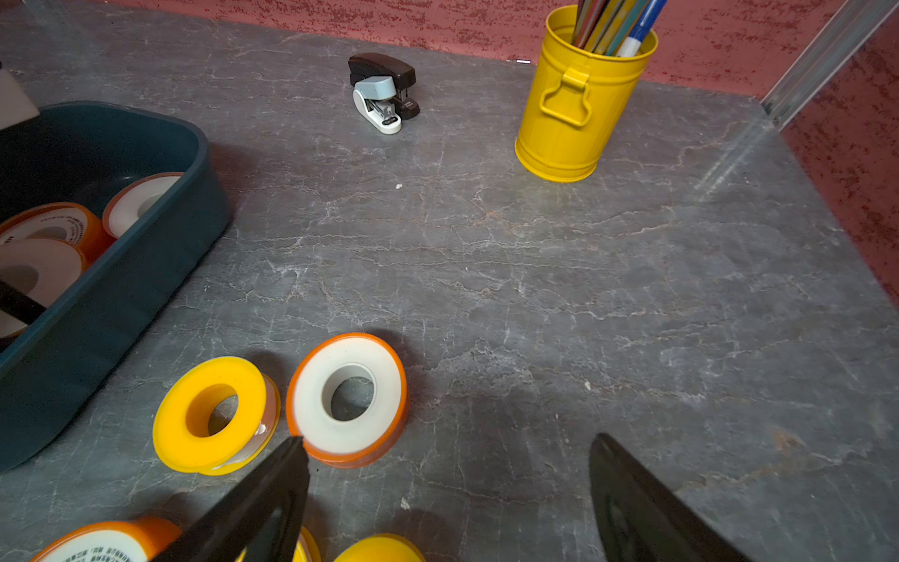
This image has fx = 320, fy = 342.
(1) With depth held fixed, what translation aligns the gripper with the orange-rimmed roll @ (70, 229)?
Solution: left by 28.3 centimetres, up by 1.1 centimetres
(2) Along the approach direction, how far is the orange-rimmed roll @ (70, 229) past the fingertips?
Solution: roughly 16.1 centimetres
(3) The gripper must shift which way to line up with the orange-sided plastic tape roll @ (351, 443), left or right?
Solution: left
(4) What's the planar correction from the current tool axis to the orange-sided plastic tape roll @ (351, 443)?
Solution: left by 5.2 centimetres, down by 6.8 centimetres
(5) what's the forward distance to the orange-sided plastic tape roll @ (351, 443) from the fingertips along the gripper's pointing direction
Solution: roughly 5.5 centimetres
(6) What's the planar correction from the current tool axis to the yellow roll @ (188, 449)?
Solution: left by 13.8 centimetres, down by 6.6 centimetres
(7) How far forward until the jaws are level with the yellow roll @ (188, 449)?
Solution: roughly 4.9 centimetres
